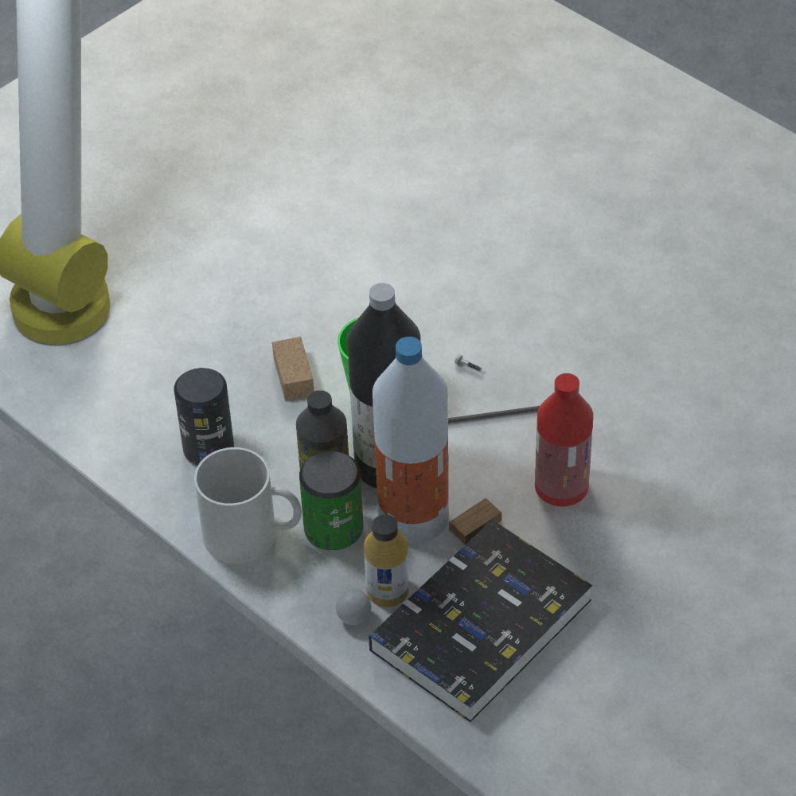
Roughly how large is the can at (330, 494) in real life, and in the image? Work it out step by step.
True size: about 12.5 cm
Opposite edges: (327, 451), (335, 549)
Size in pixels = sqrt((335 - 327)^2 + (549 - 451)^2) = 98 px
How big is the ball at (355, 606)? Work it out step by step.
True size: about 4.3 cm
Opposite edges: (335, 606), (371, 606)
Size in pixels = 371 - 335 = 36 px
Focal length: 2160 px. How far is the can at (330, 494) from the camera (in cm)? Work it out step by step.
Distance = focal length * true size / size in pixels = 2160 * 12.5 / 98 = 275.5 cm
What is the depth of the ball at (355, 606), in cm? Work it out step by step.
Distance = focal length * true size / size in pixels = 2160 * 4.3 / 36 = 258.0 cm
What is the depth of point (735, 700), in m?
2.502
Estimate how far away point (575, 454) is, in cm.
262.8
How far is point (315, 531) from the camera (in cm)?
263.8
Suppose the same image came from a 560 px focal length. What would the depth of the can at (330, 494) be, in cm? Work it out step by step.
Distance = focal length * true size / size in pixels = 560 * 12.5 / 98 = 71.4 cm
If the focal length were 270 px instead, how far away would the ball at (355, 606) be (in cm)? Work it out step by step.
Distance = focal length * true size / size in pixels = 270 * 4.3 / 36 = 32.2 cm
